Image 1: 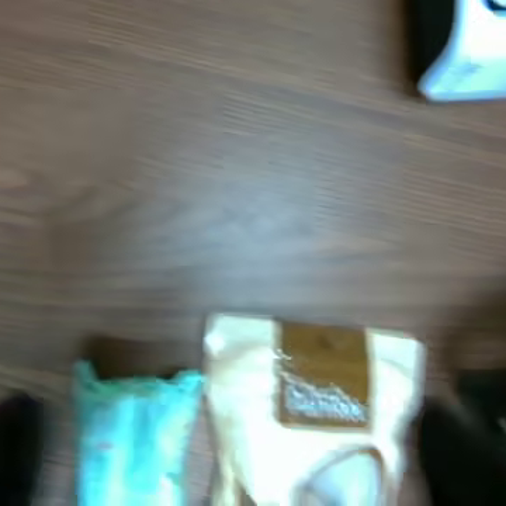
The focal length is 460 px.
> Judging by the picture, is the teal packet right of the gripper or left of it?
left
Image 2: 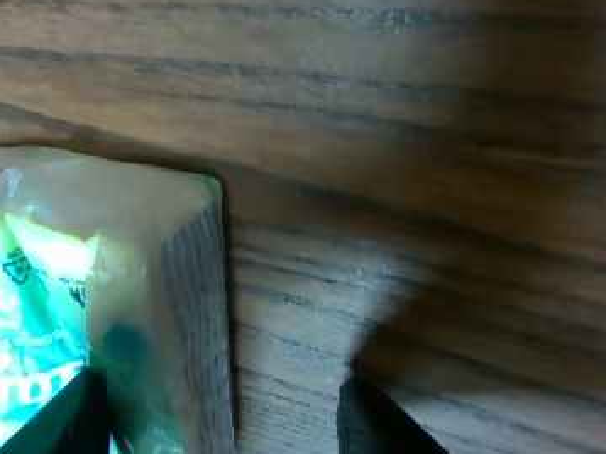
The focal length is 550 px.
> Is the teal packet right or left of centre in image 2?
left
